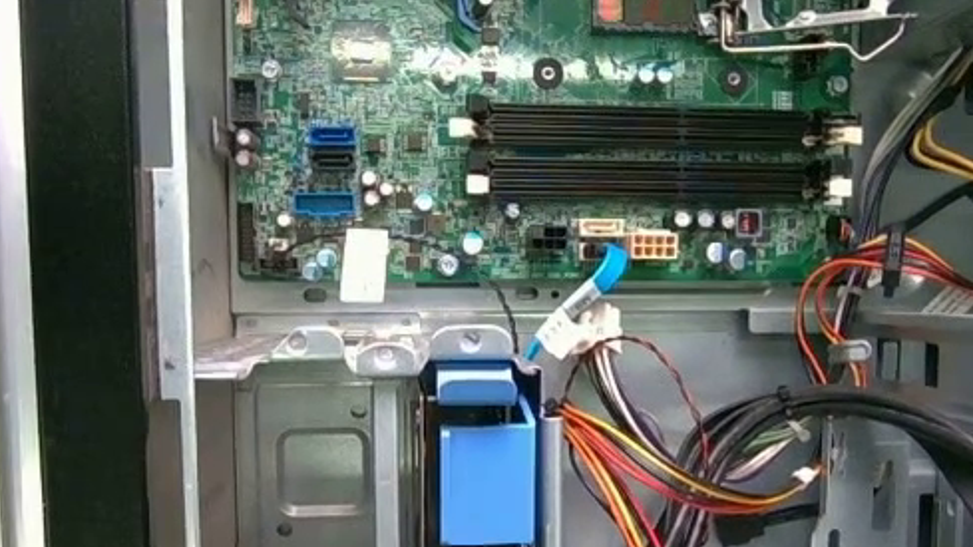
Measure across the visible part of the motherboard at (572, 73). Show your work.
Physical span ≈ 24.3 cm
Edges: (231, 73), (848, 73)
Span in pixels = 848 − 231 = 617 px
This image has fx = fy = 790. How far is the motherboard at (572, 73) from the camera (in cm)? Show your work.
Depth = focal length × physical span ÷ span in pixels = 790 × 24.3 ÷ 617 = 31.1 cm
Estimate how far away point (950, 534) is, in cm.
32.9
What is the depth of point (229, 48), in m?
0.291
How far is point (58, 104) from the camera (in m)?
0.141
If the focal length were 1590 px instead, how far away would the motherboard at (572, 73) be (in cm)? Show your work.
Depth = focal length × physical span ÷ span in pixels = 1590 × 24.3 ÷ 617 = 62.6 cm
